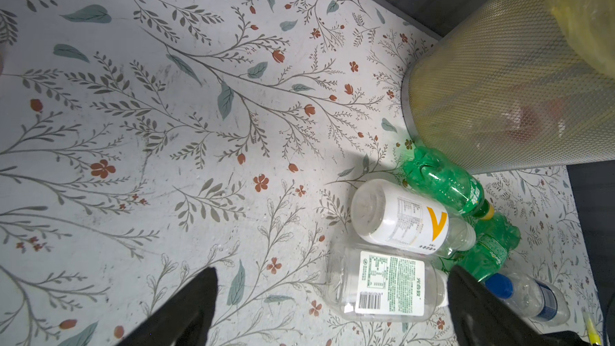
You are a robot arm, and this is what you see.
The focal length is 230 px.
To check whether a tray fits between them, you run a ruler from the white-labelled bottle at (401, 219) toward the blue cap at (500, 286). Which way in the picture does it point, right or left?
right
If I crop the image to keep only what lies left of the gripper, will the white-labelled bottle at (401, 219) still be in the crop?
no
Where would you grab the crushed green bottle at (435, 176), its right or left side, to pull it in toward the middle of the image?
left
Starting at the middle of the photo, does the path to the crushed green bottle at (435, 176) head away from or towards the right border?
towards
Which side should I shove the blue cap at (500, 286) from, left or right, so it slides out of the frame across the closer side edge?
left
